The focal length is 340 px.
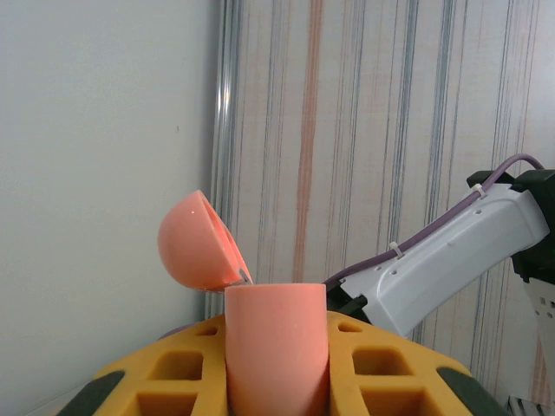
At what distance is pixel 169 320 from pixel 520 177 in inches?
34.89

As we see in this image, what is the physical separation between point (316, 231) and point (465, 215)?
0.553 metres

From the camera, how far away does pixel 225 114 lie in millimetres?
956

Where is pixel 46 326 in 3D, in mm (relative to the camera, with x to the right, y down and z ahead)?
(-435, 230, 639)

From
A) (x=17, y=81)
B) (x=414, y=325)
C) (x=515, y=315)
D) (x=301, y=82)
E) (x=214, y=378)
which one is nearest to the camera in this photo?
(x=214, y=378)

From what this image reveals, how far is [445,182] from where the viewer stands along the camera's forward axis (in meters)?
0.721

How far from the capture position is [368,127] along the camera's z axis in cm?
79.2

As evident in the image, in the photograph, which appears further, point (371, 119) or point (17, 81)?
point (371, 119)

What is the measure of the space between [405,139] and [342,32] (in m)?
0.304

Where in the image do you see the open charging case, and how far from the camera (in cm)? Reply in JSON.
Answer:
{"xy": [276, 347], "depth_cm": 6.1}

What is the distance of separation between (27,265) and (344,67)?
30.90 inches

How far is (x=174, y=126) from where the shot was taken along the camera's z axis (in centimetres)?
87.3

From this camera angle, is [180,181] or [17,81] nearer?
[17,81]

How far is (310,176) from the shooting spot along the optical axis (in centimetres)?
85.9

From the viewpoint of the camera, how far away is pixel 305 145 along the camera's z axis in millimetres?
862

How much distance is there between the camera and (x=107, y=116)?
70.2 cm

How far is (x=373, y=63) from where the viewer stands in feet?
2.572

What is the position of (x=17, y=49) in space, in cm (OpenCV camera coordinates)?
(-41.9, -25.5, 54.7)
